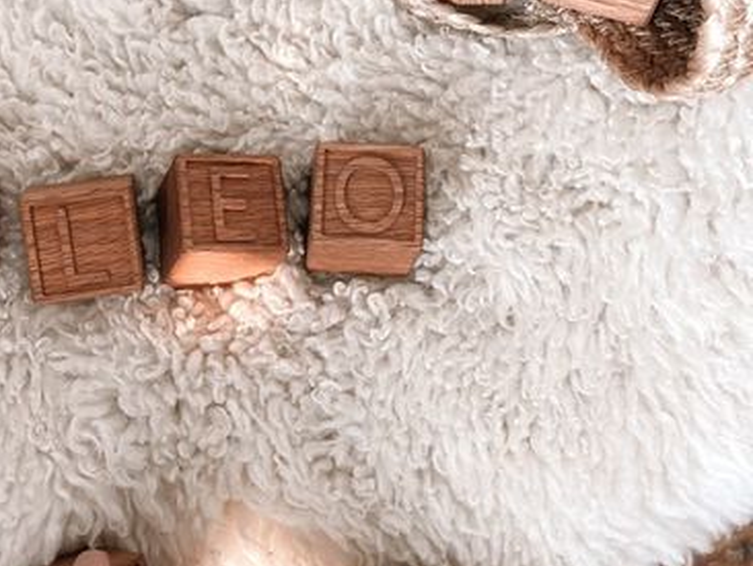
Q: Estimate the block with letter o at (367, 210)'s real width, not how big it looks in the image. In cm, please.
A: I'd put it at 4.3 cm.
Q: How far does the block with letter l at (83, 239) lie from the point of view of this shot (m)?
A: 0.866 m from the camera.
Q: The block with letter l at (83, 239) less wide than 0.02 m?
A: No.
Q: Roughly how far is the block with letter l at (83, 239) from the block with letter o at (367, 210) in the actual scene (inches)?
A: 4.2 in
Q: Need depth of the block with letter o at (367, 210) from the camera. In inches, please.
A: The depth is 34.3 in.
